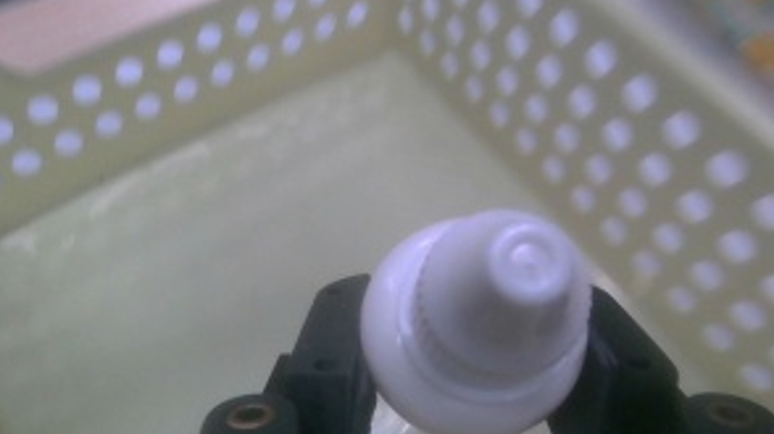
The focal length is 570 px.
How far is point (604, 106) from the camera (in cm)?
16.4
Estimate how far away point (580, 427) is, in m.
0.080
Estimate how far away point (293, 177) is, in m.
0.221
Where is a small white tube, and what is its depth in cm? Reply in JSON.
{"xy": [477, 324], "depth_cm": 6.8}
